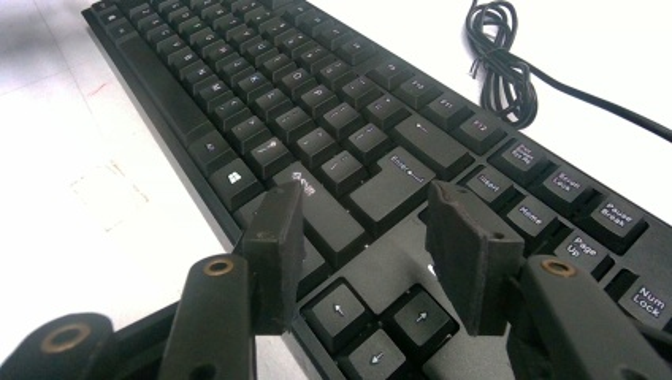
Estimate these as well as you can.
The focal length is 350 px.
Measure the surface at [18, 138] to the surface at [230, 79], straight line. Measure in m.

I get 0.134 m.

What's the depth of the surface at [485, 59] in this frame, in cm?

20.2 cm, roughly.

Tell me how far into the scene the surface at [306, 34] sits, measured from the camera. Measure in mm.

It's roughly 213 mm from the lens.

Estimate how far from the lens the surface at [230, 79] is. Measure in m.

It's about 0.189 m away.

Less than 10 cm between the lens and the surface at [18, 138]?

No

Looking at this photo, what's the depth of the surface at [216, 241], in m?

The surface at [216, 241] sits about 0.155 m away.

